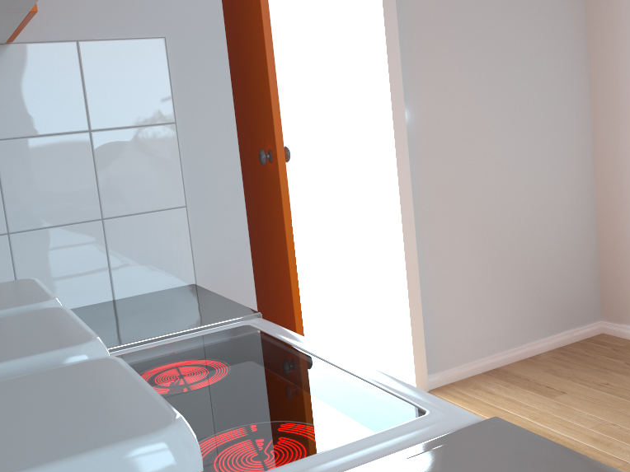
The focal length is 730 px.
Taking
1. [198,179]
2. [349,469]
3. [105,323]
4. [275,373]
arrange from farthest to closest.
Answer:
[198,179], [105,323], [275,373], [349,469]

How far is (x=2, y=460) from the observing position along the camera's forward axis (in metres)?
0.19

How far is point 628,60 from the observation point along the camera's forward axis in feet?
10.8

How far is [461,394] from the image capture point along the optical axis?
10.1 ft

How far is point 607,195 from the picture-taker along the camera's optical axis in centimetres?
353

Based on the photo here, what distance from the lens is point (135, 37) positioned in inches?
61.0

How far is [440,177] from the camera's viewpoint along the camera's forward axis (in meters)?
3.12

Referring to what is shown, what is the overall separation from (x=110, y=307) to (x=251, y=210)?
560mm

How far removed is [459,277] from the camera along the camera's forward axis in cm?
322

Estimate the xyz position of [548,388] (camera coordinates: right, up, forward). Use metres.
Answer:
(0.97, -0.63, 3.06)

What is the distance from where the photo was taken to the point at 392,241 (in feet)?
42.7

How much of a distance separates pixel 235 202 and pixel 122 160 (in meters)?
0.28

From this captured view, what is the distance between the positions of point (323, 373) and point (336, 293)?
8660mm

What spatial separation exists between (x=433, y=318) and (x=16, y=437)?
304 cm

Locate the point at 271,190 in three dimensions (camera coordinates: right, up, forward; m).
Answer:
(-0.11, 0.11, 1.79)

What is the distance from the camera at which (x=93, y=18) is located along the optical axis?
4.94 feet

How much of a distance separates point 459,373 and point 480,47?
1436 mm

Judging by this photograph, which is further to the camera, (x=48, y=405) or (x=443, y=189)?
(x=443, y=189)

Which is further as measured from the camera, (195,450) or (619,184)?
(619,184)

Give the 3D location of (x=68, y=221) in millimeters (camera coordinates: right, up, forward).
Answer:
(-510, 31, 1515)

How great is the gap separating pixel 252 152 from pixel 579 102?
7.18ft

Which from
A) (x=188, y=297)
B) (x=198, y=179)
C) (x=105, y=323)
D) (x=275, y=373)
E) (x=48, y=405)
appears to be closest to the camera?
(x=48, y=405)

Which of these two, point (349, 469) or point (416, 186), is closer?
point (349, 469)
